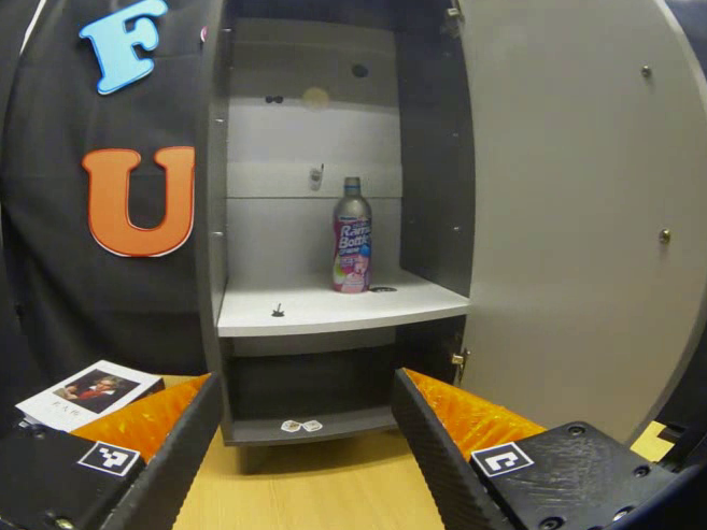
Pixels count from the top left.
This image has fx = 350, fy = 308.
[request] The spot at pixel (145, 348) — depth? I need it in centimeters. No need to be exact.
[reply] 75 cm
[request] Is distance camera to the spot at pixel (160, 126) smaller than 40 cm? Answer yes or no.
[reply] no
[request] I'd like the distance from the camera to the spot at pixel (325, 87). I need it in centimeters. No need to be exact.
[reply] 60 cm
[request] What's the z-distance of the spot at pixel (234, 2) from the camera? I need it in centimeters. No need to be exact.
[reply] 41 cm
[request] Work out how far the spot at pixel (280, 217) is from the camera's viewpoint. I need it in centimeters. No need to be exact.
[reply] 62 cm
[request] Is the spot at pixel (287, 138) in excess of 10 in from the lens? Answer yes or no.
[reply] yes
